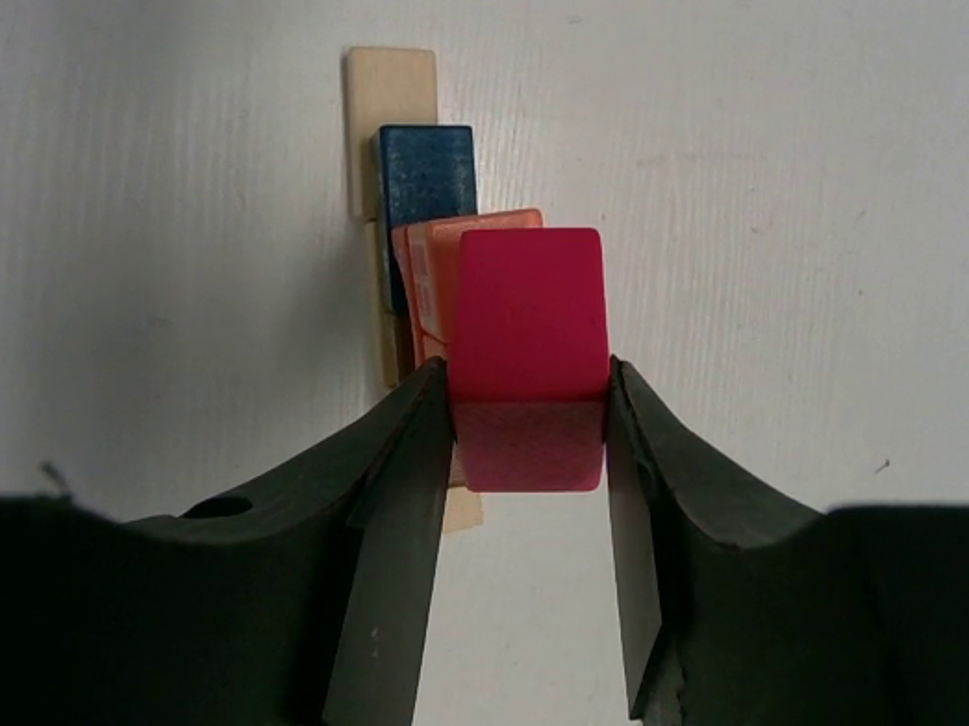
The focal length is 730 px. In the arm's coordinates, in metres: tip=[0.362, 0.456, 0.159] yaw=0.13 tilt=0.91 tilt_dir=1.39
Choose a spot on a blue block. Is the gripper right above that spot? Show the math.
Blue block: at (423, 162)
Spot straight below the gripper: (531, 375)
Offset right in the picture ≈ -0.005 m
Offset up in the picture ≈ 0.055 m
Picture right, in the arm's axes = (cos(yaw), sin(yaw)) = (cos(0.13), sin(0.13)) = (0.992, 0.130)
Picture up, in the arm's axes = (-sin(yaw), cos(yaw)) = (-0.130, 0.992)
Move = offset right * picture right + offset up * picture up = -0.005 * (0.992, 0.130) + 0.055 * (-0.130, 0.992) = (-0.012, 0.054) m
Goal = tip + move = (0.362, 0.456) + (-0.012, 0.054) = (0.350, 0.510) m
Length of the move = sqrt((-0.012)^2 + 0.054^2) = 0.055 m
Lined up (within 0.02 m)? 0.055 >= 0.02, so no
